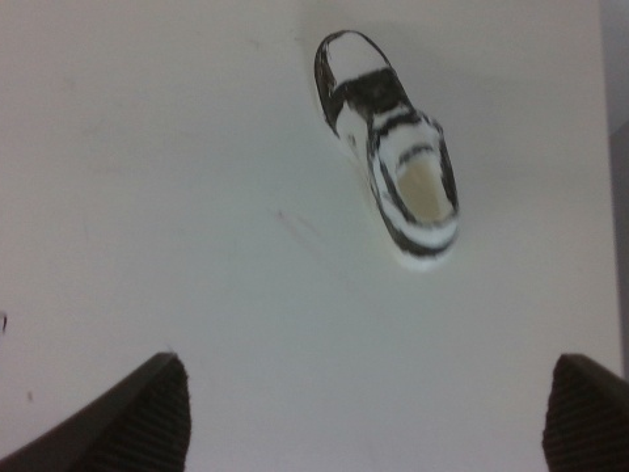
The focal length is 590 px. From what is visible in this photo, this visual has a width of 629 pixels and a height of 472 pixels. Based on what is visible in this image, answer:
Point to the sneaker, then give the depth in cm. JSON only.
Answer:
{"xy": [392, 144], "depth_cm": 33.5}

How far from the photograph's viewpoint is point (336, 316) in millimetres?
379

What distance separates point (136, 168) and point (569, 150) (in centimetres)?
29.7

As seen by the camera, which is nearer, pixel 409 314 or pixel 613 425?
pixel 613 425

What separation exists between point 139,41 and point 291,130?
4.95 inches

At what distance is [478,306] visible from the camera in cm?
38.1

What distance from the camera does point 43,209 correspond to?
0.394 m

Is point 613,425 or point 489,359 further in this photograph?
point 489,359

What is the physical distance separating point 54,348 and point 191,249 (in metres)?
0.100

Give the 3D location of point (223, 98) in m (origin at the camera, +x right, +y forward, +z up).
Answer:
(-0.063, 0.415, 0.095)

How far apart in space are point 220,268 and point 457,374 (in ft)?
0.543

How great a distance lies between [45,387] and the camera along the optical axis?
0.364 meters

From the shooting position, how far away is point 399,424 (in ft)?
1.193

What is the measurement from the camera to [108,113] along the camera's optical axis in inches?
16.18

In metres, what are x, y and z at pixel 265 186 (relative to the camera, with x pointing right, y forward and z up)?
(-0.033, 0.400, 0.033)

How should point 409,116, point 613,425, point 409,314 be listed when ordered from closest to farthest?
point 613,425 < point 409,116 < point 409,314

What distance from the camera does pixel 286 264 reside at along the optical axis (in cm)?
38.7

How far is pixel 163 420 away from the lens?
0.103 m
